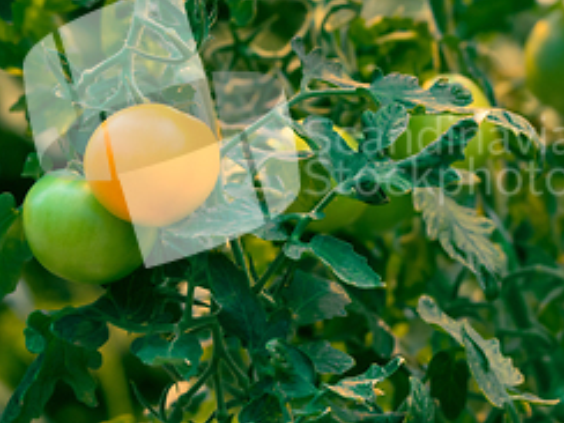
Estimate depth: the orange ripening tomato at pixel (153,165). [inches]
20.6 in.
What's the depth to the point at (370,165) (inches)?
20.6 in.
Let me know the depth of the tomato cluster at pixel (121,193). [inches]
21.3 in.
